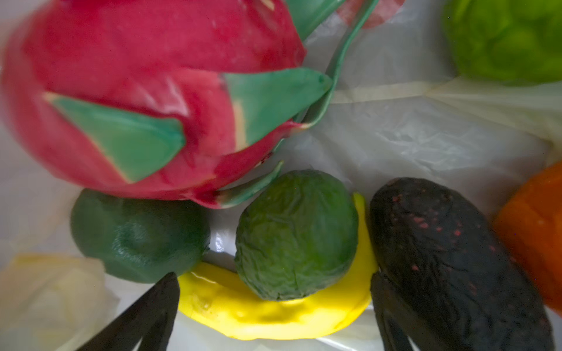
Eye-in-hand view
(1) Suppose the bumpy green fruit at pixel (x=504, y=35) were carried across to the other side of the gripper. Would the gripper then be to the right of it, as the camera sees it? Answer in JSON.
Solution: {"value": "yes"}
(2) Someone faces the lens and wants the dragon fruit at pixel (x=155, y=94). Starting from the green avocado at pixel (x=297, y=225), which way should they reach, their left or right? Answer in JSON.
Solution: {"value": "right"}
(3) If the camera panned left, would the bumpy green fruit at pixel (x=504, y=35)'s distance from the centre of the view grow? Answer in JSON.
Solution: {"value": "yes"}
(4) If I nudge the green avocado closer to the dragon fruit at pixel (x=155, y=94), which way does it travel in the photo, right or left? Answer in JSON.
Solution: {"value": "left"}
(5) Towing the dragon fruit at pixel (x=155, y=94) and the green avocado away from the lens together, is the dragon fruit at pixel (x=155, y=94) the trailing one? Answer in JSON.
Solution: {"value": "yes"}
